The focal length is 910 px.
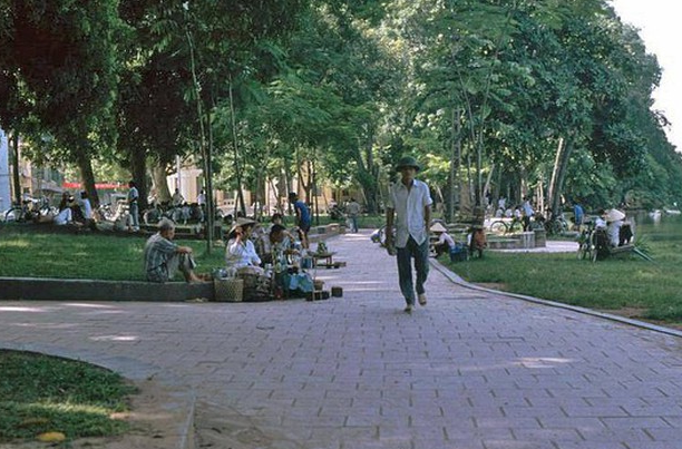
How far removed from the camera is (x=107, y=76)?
58.3 ft

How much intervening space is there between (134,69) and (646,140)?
21.1 meters

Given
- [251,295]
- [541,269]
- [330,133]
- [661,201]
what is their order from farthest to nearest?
1. [661,201]
2. [330,133]
3. [541,269]
4. [251,295]

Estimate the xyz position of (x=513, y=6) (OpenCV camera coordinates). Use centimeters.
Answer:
(395, -501, 2066)

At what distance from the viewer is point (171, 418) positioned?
14.3ft

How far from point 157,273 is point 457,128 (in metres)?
17.9

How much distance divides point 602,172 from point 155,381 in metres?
42.0

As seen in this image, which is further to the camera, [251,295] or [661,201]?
[661,201]

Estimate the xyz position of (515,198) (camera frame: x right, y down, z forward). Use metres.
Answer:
(11.59, -1.70, 60.00)

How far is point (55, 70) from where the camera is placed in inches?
656

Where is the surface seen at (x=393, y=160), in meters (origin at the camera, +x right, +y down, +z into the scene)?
(2.71, -3.25, 46.34)

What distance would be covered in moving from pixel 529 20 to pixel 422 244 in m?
19.0

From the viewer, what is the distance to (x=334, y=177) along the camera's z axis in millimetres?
56061

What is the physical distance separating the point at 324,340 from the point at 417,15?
1481 centimetres

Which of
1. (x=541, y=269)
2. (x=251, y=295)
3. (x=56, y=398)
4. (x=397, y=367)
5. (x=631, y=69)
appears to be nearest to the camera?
(x=56, y=398)

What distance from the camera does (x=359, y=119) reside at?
2958cm

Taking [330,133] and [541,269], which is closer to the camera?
[541,269]

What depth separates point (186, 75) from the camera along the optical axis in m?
24.4

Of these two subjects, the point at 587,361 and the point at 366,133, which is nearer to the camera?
the point at 587,361

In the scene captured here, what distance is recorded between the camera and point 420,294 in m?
10.1

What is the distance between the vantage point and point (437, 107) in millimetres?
25448

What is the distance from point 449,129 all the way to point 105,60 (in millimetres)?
15312

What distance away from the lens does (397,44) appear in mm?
32893
